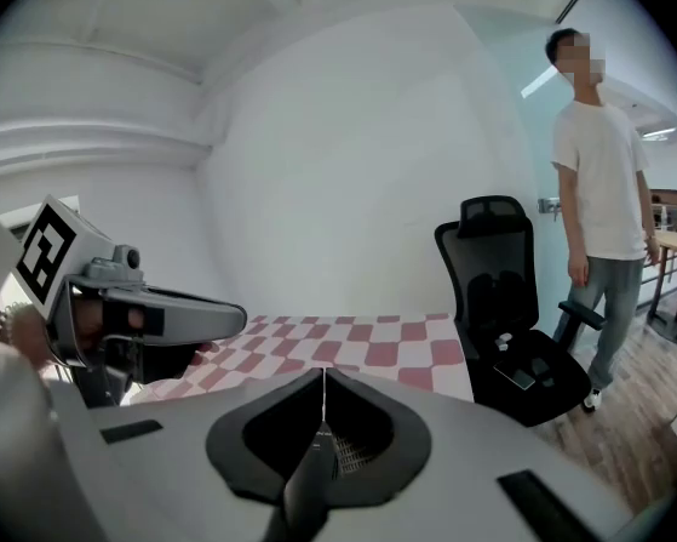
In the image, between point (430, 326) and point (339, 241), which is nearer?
point (430, 326)

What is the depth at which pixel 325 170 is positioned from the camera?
3.348 feet

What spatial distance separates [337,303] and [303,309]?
0.916ft

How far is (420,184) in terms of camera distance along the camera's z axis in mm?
901

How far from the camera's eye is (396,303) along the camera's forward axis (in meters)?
1.103

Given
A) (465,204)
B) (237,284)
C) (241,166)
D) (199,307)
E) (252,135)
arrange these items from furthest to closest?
(237,284)
(241,166)
(252,135)
(465,204)
(199,307)

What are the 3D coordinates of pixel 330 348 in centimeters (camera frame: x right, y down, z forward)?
(-2.1, 20.3, 45.5)

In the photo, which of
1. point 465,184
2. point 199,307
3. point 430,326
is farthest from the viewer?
point 465,184

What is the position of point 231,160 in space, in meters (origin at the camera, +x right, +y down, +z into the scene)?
(-0.816, -0.873, 1.175)

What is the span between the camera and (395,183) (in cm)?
93.9

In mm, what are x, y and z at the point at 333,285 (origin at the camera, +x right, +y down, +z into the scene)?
(-31, 96, 1199)

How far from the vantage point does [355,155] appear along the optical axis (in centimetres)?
95.1

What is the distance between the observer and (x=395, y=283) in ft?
3.534

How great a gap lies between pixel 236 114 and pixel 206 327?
5.668 ft

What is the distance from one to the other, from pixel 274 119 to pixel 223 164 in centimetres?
56.3

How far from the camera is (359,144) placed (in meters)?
0.927

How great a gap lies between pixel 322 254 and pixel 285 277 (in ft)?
1.154

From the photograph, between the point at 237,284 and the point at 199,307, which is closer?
the point at 199,307

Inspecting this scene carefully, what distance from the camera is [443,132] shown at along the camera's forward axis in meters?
0.780

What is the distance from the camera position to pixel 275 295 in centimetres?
137.4

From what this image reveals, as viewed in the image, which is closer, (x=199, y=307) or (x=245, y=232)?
(x=199, y=307)

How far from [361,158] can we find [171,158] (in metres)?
1.492

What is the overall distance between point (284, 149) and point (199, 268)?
119.2 centimetres
